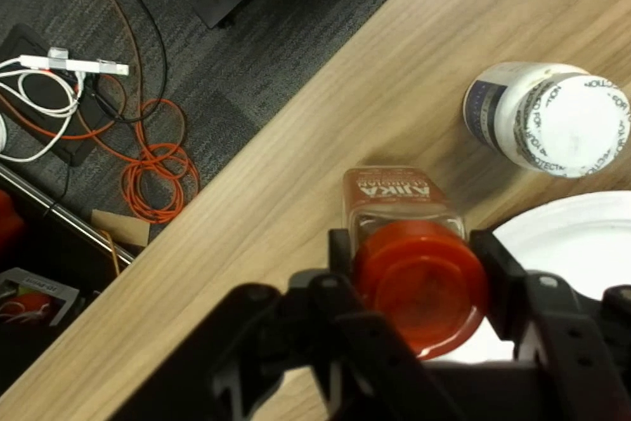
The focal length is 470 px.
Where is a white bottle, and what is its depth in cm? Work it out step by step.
Location: (545, 112)
Edge pixels: (532, 169), (560, 64)
Size in pixels = sqrt((560 - 532)**2 + (169 - 64)**2) = 109 px
Real size ~ 4.4 cm
Depth = focal length * real size / size in pixels = 470 * 4.4 / 109 = 19.0 cm
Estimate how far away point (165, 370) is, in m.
0.09
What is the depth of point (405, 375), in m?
0.08
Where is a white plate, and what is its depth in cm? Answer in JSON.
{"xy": [616, 237], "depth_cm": 27.4}
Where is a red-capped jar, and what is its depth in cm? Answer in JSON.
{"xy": [418, 277], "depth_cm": 14.5}
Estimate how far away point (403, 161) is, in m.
0.27
